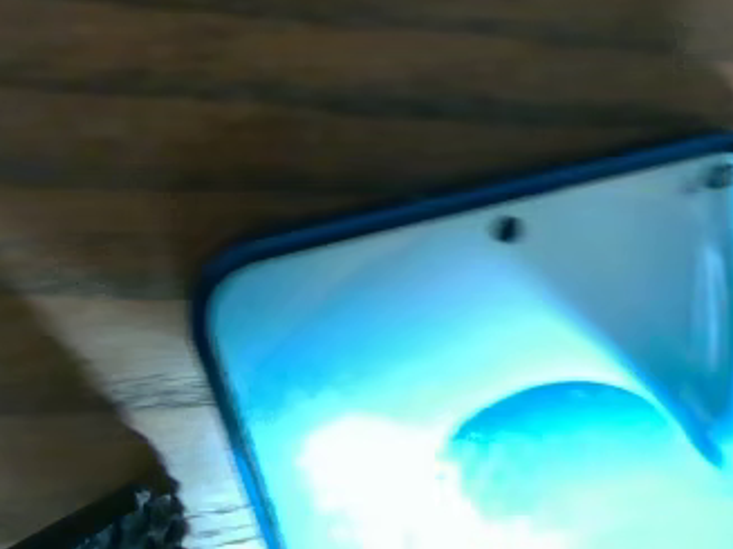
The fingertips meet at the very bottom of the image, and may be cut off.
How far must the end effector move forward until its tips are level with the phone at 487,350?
7 mm
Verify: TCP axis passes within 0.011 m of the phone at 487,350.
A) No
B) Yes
A)
